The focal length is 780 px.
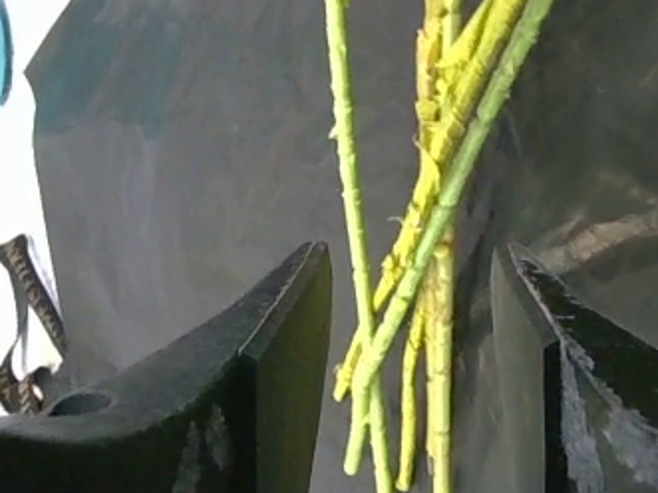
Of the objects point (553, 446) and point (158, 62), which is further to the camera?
point (158, 62)

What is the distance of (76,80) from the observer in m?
0.467

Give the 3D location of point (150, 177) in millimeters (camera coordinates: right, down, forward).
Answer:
(-90, -35, 405)

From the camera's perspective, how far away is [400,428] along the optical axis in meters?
0.260

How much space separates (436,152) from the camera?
18.1 cm

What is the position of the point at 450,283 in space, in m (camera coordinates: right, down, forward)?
(0.033, 0.010, 0.211)

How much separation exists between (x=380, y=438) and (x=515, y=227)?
0.089 meters

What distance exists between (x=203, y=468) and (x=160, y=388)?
0.054 feet

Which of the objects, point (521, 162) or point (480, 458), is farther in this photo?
point (480, 458)

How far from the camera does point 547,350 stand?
0.093 m

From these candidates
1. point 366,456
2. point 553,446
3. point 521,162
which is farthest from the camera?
point 366,456

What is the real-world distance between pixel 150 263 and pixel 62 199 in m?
0.107

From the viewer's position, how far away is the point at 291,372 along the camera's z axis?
109 millimetres

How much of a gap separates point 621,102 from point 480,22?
0.154 ft

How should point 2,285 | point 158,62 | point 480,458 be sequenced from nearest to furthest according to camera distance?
point 480,458 < point 158,62 < point 2,285

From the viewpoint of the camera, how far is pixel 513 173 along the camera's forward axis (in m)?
0.211

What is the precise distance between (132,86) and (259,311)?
32.7 cm

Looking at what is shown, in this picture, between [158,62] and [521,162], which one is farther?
[158,62]

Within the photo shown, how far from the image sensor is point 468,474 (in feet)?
0.804

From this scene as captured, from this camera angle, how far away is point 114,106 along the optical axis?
429mm

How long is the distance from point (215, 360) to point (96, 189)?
1.270ft

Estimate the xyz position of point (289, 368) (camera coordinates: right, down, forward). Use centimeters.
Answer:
(-0.5, 1.6, 10.8)

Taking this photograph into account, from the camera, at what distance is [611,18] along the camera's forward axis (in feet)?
0.587
